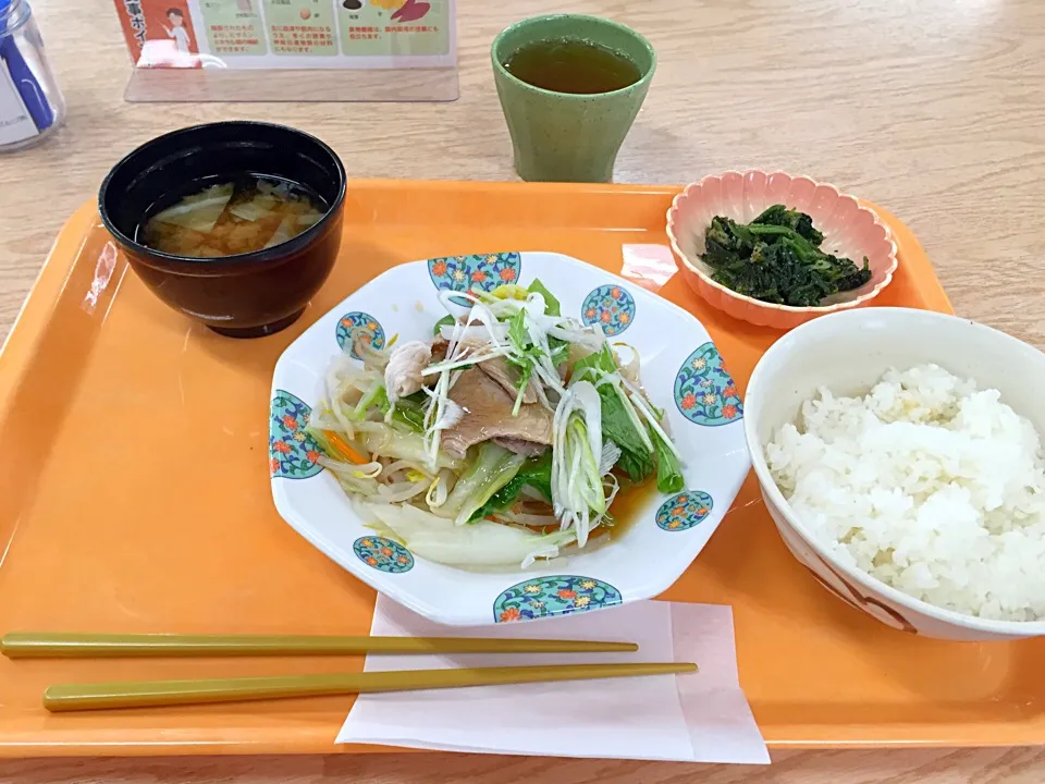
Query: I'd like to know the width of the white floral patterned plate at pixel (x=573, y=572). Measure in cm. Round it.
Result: Roughly 18 centimeters.
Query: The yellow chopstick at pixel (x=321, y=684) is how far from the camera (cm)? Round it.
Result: Roughly 35 centimeters.
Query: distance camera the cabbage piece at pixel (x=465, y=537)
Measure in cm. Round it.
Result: Roughly 39 centimeters.
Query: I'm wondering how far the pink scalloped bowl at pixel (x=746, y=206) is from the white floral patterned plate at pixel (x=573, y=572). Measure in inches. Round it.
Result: Roughly 10 inches.
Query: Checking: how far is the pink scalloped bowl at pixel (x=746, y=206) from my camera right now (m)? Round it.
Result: Roughly 0.54 meters.
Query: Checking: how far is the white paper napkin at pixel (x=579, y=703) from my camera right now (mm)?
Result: Roughly 358 millimeters.
